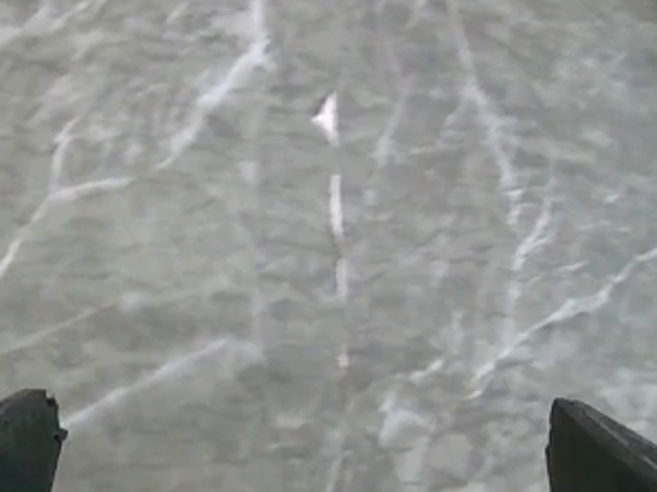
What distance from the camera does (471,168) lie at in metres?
0.397

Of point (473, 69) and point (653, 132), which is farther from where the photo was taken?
point (653, 132)

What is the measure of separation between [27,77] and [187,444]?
14.3 cm

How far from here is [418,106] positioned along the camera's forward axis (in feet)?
1.306

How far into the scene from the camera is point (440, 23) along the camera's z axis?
1.409 ft

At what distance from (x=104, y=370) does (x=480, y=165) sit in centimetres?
20.2

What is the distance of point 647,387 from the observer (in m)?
0.390

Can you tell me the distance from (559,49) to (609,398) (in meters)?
0.192

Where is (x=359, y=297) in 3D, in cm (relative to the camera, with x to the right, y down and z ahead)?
(1.2, 2.1, 33.9)

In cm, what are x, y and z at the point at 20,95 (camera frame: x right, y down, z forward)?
(-10.9, -5.3, 30.9)

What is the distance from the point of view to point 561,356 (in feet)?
1.227

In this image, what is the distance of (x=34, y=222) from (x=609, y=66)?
32.8 cm

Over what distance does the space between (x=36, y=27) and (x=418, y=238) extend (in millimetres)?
170

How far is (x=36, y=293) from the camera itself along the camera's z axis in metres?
0.281

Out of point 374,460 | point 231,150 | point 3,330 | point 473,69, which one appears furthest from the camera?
point 473,69

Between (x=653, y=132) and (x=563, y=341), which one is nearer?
(x=563, y=341)

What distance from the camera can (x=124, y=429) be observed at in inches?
10.84

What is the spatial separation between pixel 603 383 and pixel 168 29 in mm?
240

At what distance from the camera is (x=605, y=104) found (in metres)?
0.464

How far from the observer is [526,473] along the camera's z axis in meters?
0.340

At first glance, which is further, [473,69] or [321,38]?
[473,69]

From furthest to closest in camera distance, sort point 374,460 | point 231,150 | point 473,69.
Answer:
1. point 473,69
2. point 231,150
3. point 374,460

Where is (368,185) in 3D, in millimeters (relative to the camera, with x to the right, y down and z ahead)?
(17, -25, 364)
